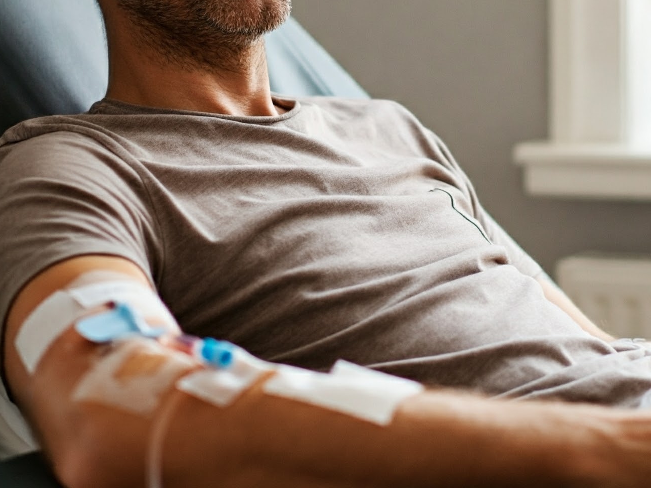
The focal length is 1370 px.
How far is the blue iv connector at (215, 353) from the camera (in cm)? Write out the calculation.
Edges: (199, 349), (234, 357)
True size ≈ 2.5 cm
Apparent size = √((234 - 199)² + (357 - 349)²) = 36 px
Distance from the camera = focal length · true size / apparent size = 1370 · 2.5 / 36 = 95.1 cm
